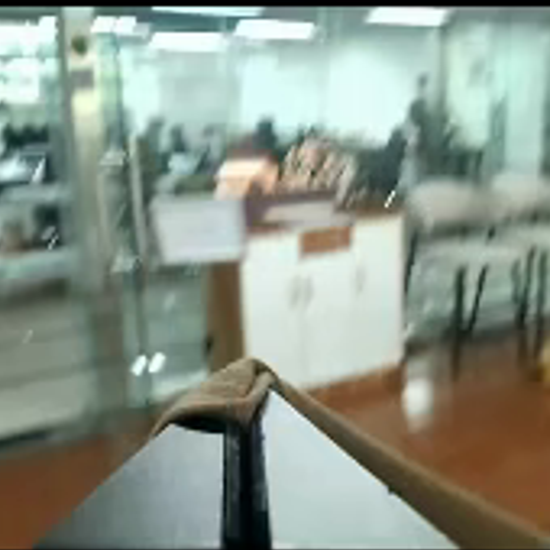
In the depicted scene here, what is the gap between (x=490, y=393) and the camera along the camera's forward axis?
3699 mm

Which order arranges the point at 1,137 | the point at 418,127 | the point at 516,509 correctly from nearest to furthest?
the point at 516,509 → the point at 1,137 → the point at 418,127

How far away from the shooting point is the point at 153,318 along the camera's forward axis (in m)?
3.477

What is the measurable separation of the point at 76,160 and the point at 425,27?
186.4 centimetres

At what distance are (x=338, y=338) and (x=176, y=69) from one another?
4.508 ft

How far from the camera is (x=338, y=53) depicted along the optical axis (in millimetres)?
3640

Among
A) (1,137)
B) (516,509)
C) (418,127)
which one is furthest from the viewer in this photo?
(418,127)

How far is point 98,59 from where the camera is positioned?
3.131 meters

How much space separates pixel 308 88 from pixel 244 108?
34.7cm

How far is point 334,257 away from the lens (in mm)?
3437

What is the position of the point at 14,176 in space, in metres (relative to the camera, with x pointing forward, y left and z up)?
(3.310, 1.117, 0.424)

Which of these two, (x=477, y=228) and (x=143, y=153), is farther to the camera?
(x=477, y=228)

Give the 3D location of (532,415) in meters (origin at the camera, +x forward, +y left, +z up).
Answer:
(3.440, -1.132, -0.621)

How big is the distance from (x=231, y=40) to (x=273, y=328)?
1.255 m

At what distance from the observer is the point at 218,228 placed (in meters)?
2.745

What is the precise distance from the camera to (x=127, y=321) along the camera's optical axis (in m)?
3.420

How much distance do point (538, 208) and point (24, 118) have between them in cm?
279.1

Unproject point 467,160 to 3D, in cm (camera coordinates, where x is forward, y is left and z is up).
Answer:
(413.9, -101.5, 60.6)

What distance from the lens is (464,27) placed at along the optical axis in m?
3.975

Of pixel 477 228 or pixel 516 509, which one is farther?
pixel 477 228

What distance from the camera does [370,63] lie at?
3.741m

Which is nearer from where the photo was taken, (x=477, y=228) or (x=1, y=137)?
(x=1, y=137)

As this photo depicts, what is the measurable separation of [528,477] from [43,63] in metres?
2.541
